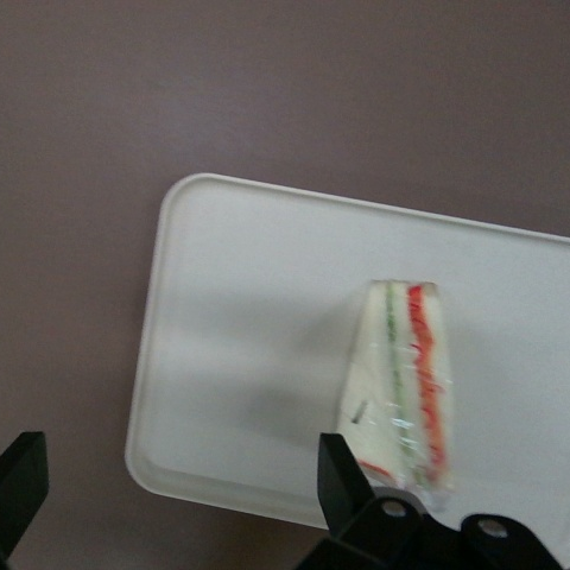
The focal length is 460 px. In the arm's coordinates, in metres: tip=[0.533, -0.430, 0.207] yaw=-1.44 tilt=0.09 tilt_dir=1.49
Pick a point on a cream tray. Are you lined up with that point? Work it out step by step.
Cream tray: at (241, 309)
Where the gripper would land: (226, 319)
Error right in the image ≈ 0.012 m
Error up in the image ≈ 0.008 m
Image right, in the arm's axes = (cos(yaw), sin(yaw)) = (cos(-1.44), sin(-1.44)) = (0.130, -0.991)
Image up, in the arm's axes = (-sin(yaw), cos(yaw)) = (0.991, 0.130)
Move = error right × image right + error up × image up = 0.012 × (0.130, -0.991) + 0.008 × (0.991, 0.130) = (0.009, -0.011) m
New position = tip + move = (0.533, -0.430) + (0.009, -0.011) = (0.542, -0.441) m
Distance to move = √(0.009² + (-0.011)²) = 0.014 m
Lined up (within 0.02 m)? 0.014 < 0.02, so yes
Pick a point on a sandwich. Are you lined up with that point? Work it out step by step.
Sandwich: at (407, 380)
Where the gripper would land: (226, 319)
Error right in the image ≈ 0.131 m
Error up in the image ≈ -0.035 m
Image right, in the arm's axes = (cos(yaw), sin(yaw)) = (cos(-1.44), sin(-1.44)) = (0.130, -0.991)
Image up, in the arm's axes = (-sin(yaw), cos(yaw)) = (0.991, 0.130)
Move = error right × image right + error up × image up = 0.131 × (0.130, -0.991) + (-0.035) × (0.991, 0.130) = (-0.018, -0.134) m
New position = tip + move = (0.533, -0.430) + (-0.018, -0.134) = (0.515, -0.564) m
Distance to move = √((-0.018)² + (-0.134)²) = 0.135 m
Lined up (within 0.02 m)? 0.135 ≥ 0.02, so no
